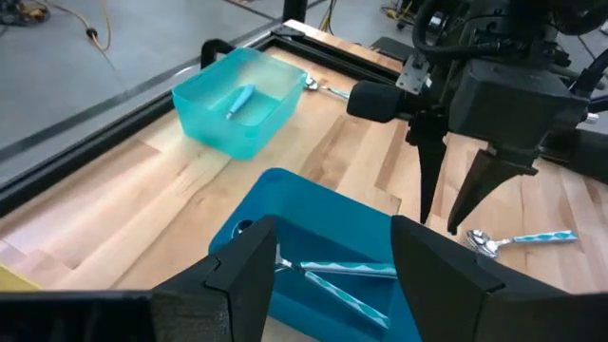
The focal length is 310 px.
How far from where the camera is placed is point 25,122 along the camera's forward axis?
147.4cm

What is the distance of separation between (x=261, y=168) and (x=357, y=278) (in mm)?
186

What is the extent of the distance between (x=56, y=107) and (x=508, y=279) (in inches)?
80.96

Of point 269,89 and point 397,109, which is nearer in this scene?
point 397,109

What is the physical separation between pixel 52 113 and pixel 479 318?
202.2cm

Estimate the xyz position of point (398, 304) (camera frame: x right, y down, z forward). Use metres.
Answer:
(0.091, 0.130, 0.304)

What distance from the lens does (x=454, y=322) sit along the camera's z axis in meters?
0.07

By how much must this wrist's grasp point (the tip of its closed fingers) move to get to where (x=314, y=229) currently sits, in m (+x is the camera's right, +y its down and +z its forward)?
(-0.001, 0.045, 0.248)

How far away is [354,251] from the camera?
352mm

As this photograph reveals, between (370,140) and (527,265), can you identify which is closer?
(527,265)

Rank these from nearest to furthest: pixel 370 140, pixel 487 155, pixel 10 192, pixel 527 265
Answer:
pixel 487 155, pixel 10 192, pixel 527 265, pixel 370 140

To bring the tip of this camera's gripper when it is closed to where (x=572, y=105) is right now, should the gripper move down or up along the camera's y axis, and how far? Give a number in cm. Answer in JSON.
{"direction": "up", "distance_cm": 5.3}

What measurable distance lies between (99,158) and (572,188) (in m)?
0.74

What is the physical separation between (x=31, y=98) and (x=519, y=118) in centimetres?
214.1

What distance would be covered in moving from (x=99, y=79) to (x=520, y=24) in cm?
217.0

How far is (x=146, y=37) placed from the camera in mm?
2245

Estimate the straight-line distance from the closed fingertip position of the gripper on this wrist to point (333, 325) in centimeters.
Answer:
15.6

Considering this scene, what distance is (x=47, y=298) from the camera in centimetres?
3.4

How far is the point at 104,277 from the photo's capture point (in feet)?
0.91

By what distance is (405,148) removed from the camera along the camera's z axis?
51.5 cm

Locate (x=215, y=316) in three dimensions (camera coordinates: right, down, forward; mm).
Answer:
(-15, 24, 51)

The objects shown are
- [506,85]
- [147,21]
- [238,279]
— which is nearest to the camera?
[238,279]

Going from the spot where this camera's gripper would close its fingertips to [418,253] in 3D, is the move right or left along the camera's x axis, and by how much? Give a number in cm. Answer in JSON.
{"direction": "right", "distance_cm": 2.0}

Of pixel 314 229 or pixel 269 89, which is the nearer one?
pixel 314 229

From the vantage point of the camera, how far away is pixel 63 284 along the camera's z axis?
26.7 cm

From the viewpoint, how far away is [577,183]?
55.2 cm

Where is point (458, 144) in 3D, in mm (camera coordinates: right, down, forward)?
(277, -53, 560)
